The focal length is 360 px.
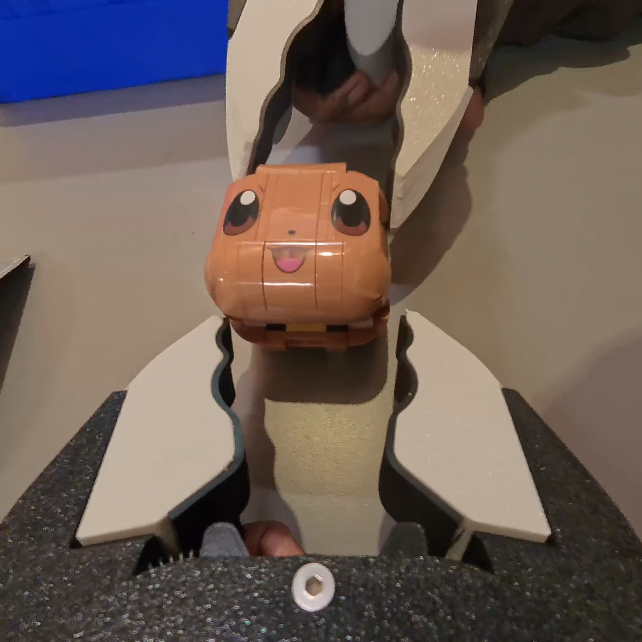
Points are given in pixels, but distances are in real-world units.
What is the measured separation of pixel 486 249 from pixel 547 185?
0.193ft

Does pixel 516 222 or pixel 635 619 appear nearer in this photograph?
pixel 635 619

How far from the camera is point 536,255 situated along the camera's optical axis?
0.19 m

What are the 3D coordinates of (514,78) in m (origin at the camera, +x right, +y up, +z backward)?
(0.131, 0.163, -0.255)

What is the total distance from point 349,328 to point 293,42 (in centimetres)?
11.1

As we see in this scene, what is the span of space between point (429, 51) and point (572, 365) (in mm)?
139

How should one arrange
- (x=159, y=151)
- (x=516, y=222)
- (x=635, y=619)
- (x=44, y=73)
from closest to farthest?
(x=635, y=619), (x=516, y=222), (x=159, y=151), (x=44, y=73)

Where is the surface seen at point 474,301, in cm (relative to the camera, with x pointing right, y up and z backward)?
(7.5, 0.9, -17.7)

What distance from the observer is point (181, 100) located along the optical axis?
276 mm

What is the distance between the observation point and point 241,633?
4.3cm

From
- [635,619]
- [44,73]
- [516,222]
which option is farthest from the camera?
[44,73]

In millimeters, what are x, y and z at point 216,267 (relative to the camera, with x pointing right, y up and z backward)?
(-33, 16, -115)

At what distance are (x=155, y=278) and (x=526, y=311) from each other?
192 millimetres

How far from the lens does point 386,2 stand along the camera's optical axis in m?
0.16

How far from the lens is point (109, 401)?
85mm

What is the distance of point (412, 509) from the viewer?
2.68 inches

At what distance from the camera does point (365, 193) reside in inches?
4.83

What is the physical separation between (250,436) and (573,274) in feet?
0.57

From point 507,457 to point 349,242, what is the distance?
7.2 centimetres

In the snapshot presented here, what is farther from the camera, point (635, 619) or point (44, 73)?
point (44, 73)

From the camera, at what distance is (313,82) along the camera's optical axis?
187mm

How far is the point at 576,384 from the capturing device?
15.4 cm
